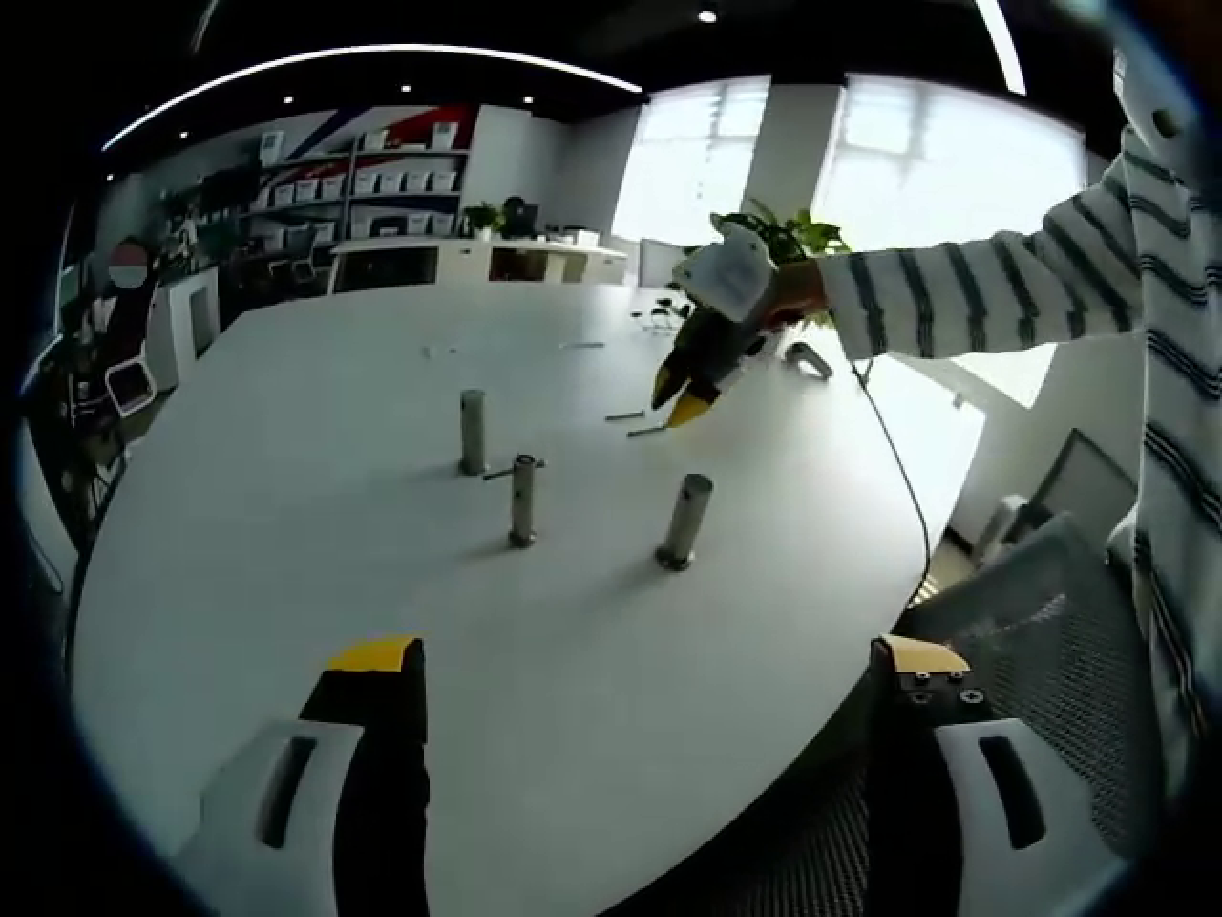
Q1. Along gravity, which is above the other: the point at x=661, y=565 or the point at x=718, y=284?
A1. the point at x=718, y=284

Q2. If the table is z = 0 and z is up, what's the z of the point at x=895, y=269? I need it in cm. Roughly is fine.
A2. 24 centimetres

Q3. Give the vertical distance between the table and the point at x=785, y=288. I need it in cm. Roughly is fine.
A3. 18 centimetres

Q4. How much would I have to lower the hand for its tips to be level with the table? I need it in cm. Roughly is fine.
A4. 9 centimetres

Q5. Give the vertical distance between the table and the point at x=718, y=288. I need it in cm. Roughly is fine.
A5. 17 centimetres

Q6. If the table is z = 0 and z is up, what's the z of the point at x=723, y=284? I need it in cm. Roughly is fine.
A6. 17 centimetres

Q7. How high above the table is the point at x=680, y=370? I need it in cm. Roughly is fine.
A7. 7 centimetres

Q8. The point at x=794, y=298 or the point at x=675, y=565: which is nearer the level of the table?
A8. the point at x=675, y=565

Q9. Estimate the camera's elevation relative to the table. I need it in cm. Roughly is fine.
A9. 19 centimetres

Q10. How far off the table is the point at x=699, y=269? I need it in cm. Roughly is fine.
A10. 18 centimetres

